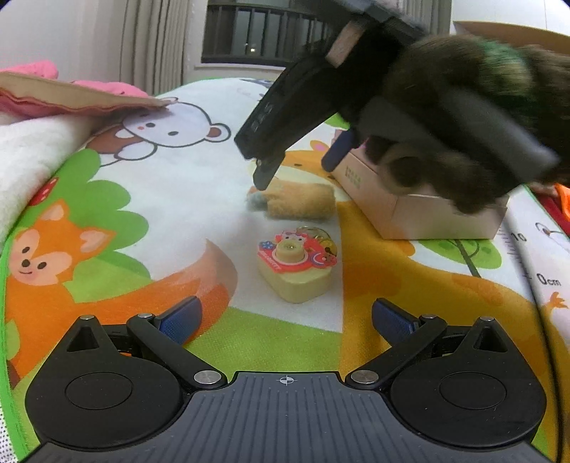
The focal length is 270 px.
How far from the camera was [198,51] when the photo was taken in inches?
61.40

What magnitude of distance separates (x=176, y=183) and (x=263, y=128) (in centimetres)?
17.4

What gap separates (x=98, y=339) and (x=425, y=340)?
109 millimetres

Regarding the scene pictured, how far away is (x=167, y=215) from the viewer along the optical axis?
0.235 meters

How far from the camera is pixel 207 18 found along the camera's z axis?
1.455 m

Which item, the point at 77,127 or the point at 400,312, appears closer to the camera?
the point at 400,312

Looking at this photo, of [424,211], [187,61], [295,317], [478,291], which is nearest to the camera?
[295,317]

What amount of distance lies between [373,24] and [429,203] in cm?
18.1

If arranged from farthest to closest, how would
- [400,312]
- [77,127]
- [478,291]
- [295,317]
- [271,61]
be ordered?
[271,61], [77,127], [478,291], [295,317], [400,312]

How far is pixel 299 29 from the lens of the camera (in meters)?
1.718

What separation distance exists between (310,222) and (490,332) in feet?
0.651

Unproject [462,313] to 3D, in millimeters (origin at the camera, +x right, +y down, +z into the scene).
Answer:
(134, 60, 164)

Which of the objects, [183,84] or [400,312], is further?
[183,84]

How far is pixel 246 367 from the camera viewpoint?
122 millimetres

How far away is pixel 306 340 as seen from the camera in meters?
0.142

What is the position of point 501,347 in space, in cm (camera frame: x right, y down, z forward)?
(7.2, 3.8, 6.2)

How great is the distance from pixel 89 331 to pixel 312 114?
16.4 cm

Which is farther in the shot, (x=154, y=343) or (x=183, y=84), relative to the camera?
(x=183, y=84)

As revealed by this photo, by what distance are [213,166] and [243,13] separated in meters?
2.054

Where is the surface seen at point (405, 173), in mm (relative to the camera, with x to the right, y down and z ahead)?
(68, -36, 139)

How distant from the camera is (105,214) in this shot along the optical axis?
0.213 meters

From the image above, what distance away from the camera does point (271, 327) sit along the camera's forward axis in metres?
0.148

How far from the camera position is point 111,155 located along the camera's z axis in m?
0.283
